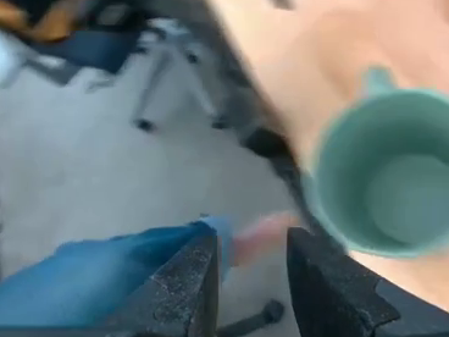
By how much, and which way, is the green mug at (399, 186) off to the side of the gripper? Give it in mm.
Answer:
Right: 116 mm
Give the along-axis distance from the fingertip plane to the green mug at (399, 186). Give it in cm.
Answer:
15.9 cm
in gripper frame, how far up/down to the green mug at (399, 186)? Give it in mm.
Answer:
Down: 47 mm
